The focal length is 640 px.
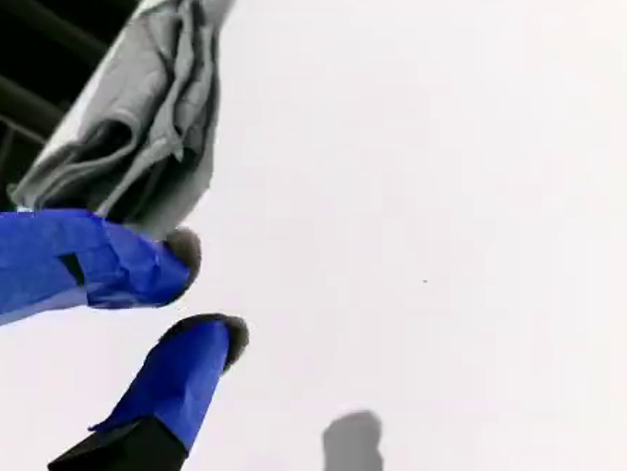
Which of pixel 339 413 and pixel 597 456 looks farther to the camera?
pixel 339 413

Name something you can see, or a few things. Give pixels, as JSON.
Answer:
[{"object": "towel", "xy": [134, 121]}]

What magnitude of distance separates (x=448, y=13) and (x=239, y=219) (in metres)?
0.11

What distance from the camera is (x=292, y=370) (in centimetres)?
18.5

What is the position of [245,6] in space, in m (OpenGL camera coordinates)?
(-0.038, 0.126, -0.358)

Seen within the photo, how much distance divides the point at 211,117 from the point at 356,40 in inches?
4.38

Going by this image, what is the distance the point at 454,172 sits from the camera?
0.17 m

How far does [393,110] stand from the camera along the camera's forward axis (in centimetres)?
20.3

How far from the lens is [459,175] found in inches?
6.59

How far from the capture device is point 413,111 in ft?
0.64

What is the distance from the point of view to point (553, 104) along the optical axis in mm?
154

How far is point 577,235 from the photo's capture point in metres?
0.13

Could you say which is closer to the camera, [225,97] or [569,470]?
[569,470]

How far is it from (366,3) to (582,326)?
0.16 m

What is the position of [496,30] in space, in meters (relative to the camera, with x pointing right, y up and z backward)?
(0.050, 0.056, -0.182)

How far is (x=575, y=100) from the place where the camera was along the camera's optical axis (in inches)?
5.91

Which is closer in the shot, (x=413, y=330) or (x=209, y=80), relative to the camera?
(x=413, y=330)

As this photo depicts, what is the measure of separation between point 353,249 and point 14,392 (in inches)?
10.96
